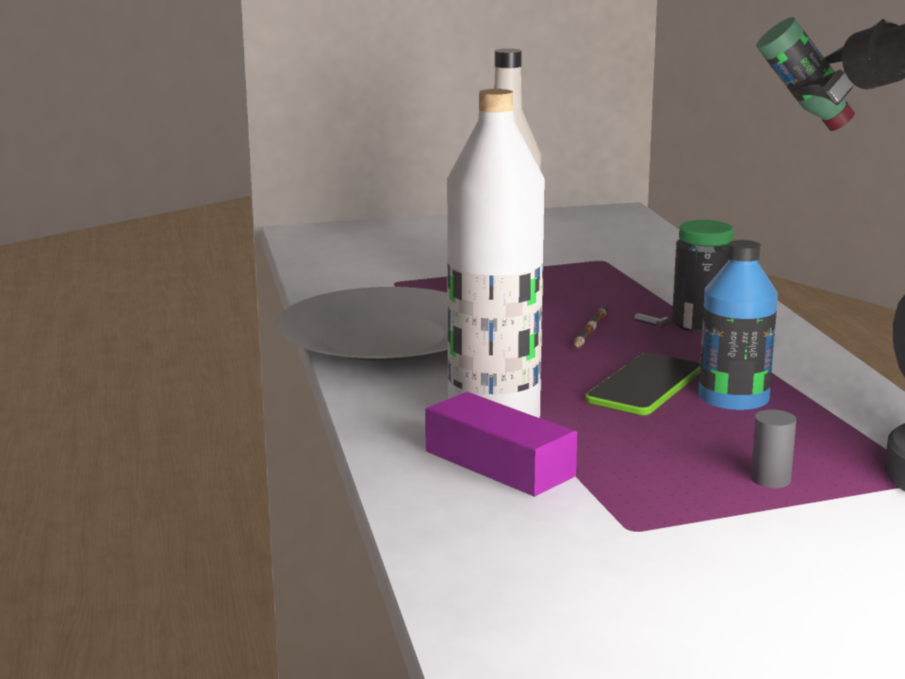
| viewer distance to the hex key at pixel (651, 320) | 1.57 metres |
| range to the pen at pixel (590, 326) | 1.54 metres |
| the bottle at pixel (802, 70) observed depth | 1.36 metres |
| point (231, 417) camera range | 3.32 metres |
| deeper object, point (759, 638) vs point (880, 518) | Point (880, 518) |
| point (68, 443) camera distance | 3.18 metres |
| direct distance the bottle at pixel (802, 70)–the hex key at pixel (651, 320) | 0.34 metres |
